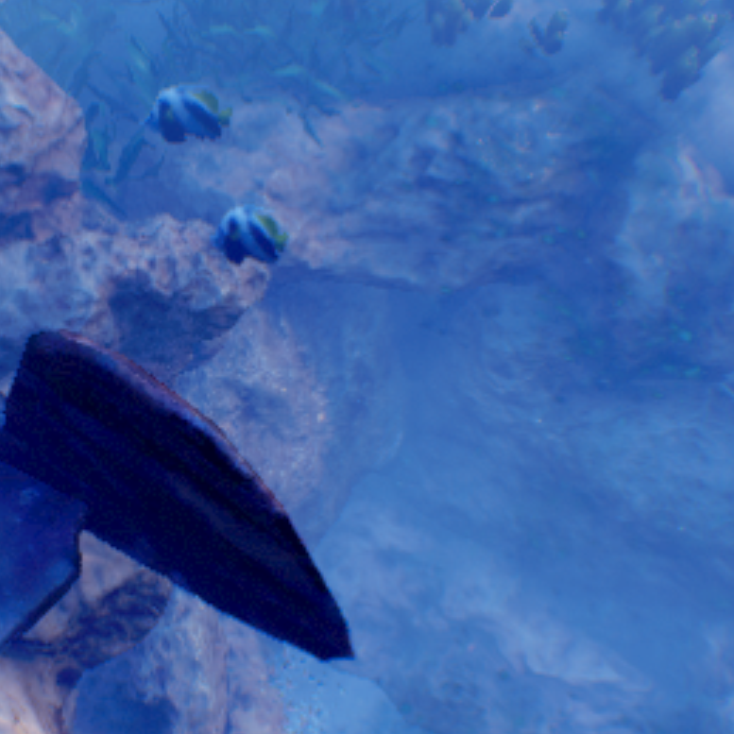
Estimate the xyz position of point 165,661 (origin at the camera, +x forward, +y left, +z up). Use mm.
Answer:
(7625, 1766, -2577)

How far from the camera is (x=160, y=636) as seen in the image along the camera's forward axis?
25.1 feet

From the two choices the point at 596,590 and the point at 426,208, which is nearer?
the point at 426,208

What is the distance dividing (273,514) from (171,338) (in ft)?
14.4

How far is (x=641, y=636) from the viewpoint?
1324 cm

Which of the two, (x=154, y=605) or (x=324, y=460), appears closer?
(x=154, y=605)

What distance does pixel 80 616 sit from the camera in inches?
223

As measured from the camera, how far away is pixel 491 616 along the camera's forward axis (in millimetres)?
12912

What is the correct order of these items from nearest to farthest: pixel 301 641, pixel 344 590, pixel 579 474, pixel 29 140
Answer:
pixel 301 641
pixel 29 140
pixel 579 474
pixel 344 590

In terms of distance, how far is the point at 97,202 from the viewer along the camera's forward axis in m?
9.51

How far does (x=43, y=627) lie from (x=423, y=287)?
616cm

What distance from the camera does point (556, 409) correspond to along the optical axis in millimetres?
12064

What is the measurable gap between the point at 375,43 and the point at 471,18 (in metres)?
1.11

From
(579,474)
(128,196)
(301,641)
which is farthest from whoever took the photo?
(579,474)

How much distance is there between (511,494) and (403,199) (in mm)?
4717

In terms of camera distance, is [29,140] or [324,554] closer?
[29,140]

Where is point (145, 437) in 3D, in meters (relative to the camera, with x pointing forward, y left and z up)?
(3.30, 0.84, -0.27)

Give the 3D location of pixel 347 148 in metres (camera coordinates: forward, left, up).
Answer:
(10.33, 0.31, 2.39)

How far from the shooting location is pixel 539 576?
13521 millimetres

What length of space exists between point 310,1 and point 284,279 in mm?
3402

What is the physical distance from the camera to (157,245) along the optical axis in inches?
281

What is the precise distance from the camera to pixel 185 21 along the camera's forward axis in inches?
437

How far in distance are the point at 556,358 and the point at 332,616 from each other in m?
8.37
